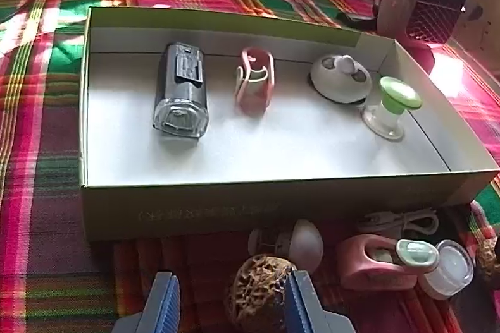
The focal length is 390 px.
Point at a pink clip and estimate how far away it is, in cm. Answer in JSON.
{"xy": [253, 91], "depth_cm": 23.3}
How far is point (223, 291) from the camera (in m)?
0.155
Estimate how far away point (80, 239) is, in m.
0.155
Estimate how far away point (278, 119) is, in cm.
23.5
